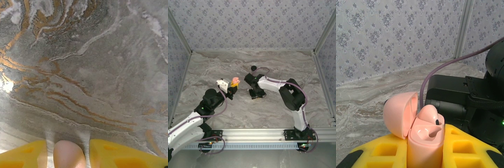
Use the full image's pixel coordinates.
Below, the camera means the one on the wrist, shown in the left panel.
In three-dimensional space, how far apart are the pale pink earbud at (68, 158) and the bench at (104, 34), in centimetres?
6 cm.
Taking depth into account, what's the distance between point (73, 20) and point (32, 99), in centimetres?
4 cm.
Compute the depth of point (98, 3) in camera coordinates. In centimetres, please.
7 cm.
